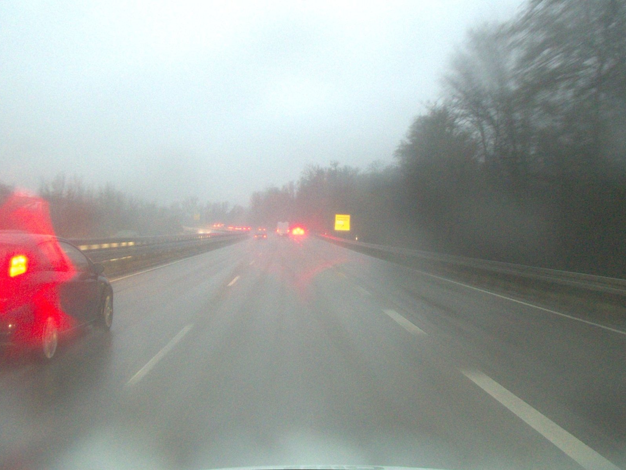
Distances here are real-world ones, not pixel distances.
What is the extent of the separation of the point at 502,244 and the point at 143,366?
27612mm

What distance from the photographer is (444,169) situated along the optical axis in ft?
124

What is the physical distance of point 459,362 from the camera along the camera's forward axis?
782cm

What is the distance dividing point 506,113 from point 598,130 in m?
5.13

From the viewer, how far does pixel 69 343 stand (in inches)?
310

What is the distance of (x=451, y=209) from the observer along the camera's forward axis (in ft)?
139

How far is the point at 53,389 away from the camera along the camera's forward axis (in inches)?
241

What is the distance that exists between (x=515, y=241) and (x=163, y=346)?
79.3ft

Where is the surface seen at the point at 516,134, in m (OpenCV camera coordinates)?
(8.09, -3.79, 25.29)

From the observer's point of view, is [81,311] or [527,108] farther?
[527,108]

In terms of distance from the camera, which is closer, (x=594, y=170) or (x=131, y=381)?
(x=131, y=381)

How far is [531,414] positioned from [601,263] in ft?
70.2

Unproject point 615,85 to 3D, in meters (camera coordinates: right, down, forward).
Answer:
(8.94, -4.22, 18.85)

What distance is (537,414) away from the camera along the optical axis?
18.4 feet

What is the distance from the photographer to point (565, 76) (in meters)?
20.8

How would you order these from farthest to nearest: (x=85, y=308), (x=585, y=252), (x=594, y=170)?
(x=585, y=252) > (x=594, y=170) > (x=85, y=308)

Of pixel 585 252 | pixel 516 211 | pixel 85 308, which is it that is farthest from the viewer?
pixel 516 211

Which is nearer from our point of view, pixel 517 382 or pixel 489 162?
pixel 517 382

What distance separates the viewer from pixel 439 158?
124ft

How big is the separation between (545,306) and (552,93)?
9.93 m

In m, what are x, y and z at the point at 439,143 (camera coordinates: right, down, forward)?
(7.57, -5.24, 37.96)

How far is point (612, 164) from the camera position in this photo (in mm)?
19637

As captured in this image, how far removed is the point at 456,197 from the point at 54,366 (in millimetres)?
33027
